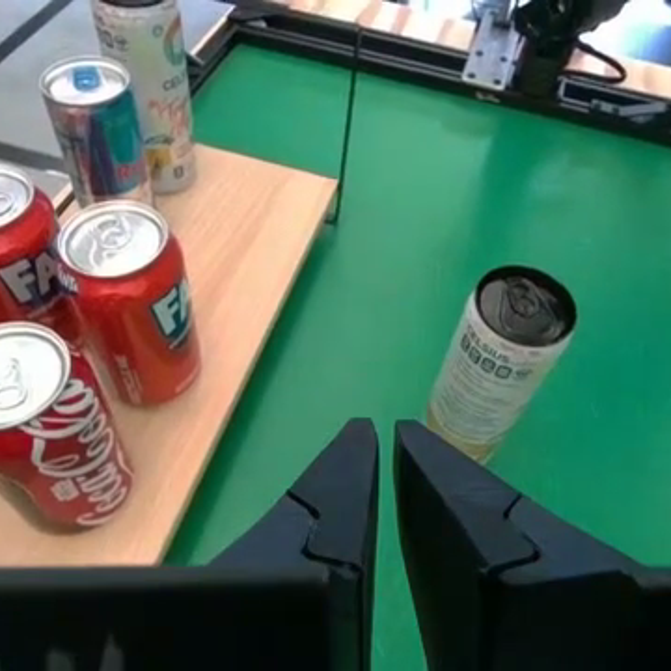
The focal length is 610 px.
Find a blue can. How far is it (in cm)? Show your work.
Position in the image: (84, 81)
Edge pixels: (57, 139), (138, 125)
Apparent size = √((138 − 57)² + (139 − 125)²) = 82 px
Actual size ≈ 4.9 cm
Depth = focal length × actual size / apparent size = 610 × 4.9 / 82 = 36.5 cm
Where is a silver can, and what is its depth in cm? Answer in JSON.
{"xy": [155, 38], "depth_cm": 39.3}
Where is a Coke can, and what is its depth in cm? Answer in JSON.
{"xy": [27, 412], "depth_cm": 24.3}
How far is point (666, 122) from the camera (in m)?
0.669
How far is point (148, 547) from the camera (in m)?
0.331
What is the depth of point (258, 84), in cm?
70.2
